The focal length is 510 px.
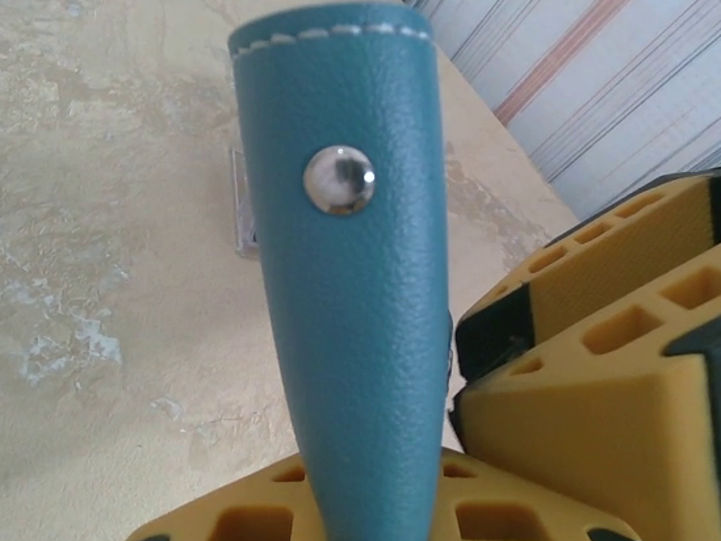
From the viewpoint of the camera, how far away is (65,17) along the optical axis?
1.162ft

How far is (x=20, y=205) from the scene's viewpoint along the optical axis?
0.861 feet

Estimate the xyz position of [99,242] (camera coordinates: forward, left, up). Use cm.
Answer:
(27.5, 14.0, 1.5)

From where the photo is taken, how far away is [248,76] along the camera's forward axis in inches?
1.92

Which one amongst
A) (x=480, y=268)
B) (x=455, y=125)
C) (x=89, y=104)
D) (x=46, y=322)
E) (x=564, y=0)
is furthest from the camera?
(x=564, y=0)

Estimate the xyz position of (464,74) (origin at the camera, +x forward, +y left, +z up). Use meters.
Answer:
(0.767, -0.155, 0.293)

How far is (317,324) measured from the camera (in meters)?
0.050

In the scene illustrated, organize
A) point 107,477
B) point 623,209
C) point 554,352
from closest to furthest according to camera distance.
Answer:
point 554,352
point 623,209
point 107,477

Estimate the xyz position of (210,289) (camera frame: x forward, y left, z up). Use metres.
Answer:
(0.296, 0.086, -0.011)

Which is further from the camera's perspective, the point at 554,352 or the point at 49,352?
the point at 49,352

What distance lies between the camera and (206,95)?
0.389 m

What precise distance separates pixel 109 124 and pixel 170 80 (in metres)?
0.072

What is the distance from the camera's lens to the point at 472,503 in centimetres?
6.8

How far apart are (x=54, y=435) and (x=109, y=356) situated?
4.3cm

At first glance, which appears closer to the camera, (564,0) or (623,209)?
(623,209)

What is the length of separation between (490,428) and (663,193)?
71 mm

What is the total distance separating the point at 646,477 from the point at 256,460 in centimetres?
22.4

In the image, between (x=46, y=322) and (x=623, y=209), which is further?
(x=46, y=322)

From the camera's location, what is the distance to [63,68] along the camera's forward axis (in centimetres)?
32.8

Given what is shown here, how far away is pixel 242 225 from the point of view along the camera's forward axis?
0.336 m

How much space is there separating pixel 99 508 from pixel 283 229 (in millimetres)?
213

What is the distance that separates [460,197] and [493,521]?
462 millimetres

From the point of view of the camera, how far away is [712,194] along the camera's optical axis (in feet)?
0.350
